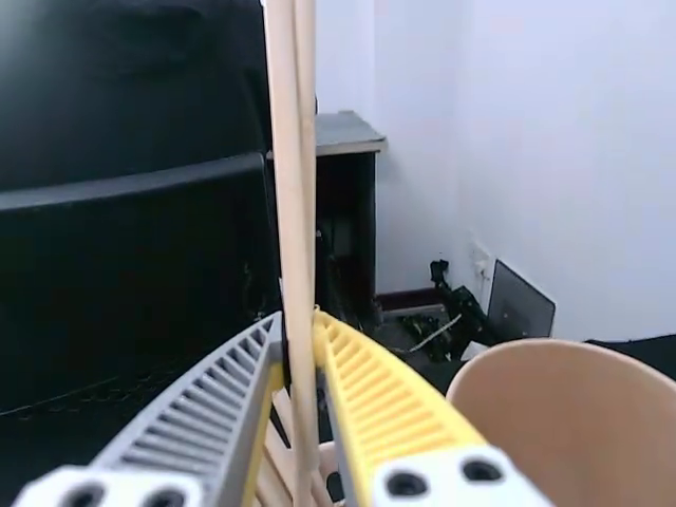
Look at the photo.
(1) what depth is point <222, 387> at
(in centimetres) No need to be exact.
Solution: Approximately 10 cm.
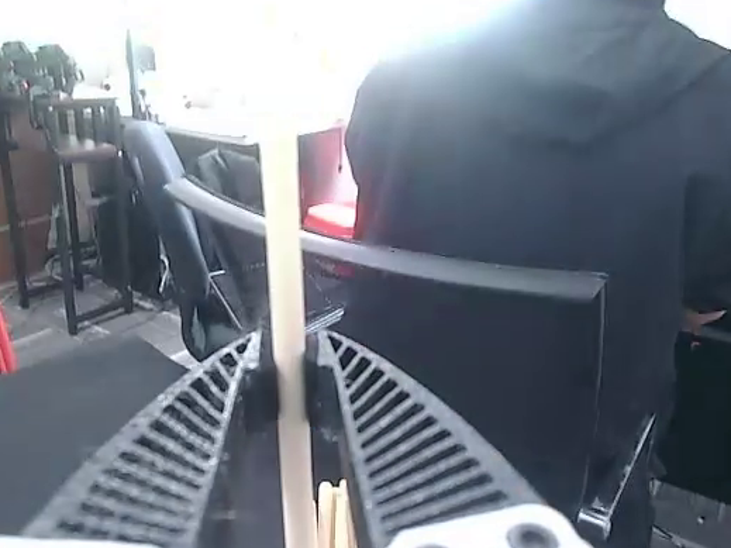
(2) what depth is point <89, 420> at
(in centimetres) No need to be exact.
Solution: Approximately 55 cm.
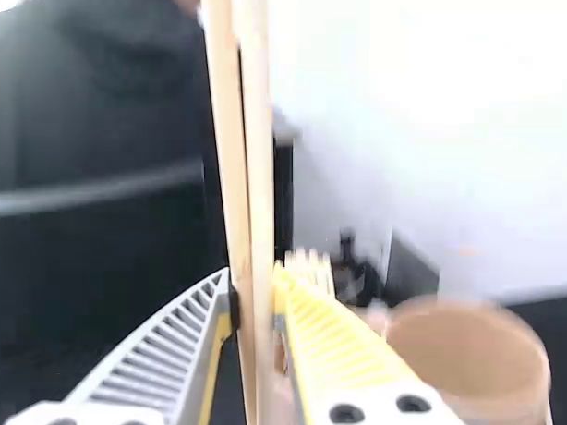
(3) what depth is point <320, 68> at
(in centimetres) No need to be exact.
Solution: Approximately 144 cm.
